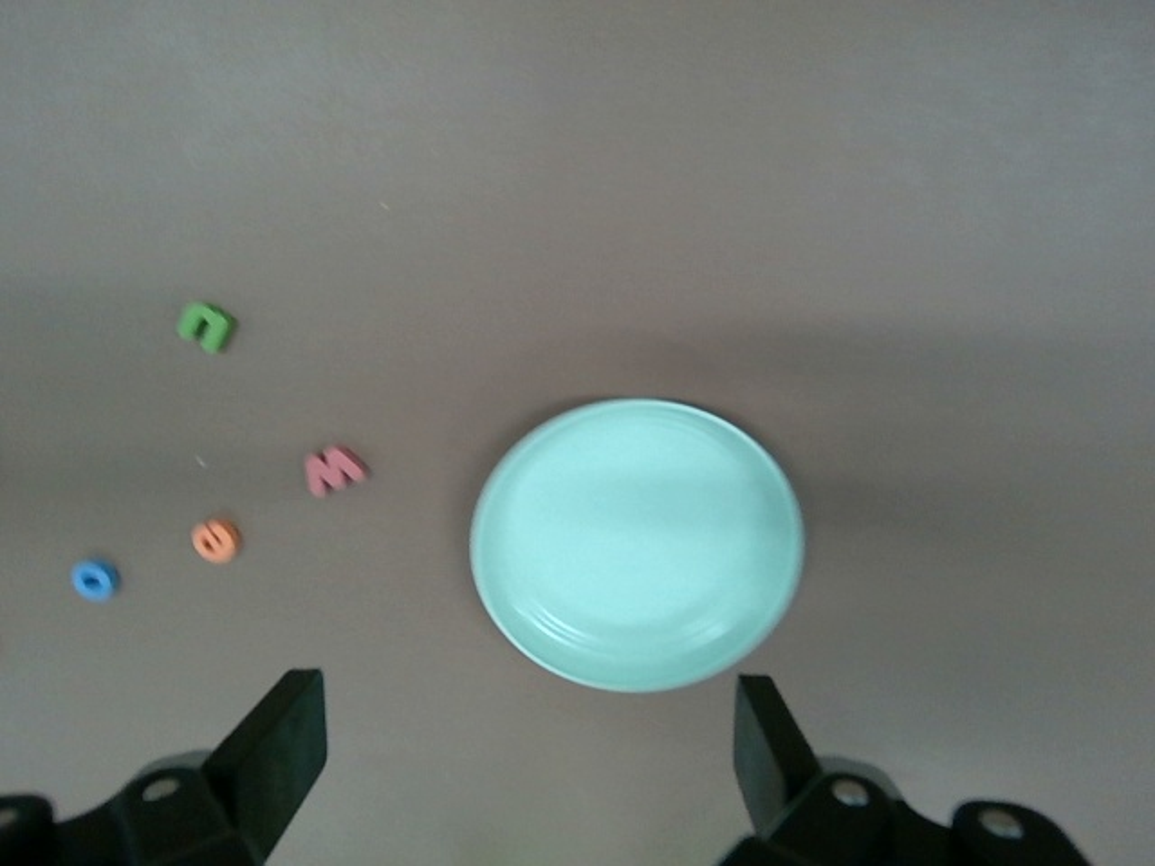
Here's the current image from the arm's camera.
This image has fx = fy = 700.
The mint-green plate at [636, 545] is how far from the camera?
Depth: 44.1 cm.
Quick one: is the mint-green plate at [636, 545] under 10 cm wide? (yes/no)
no
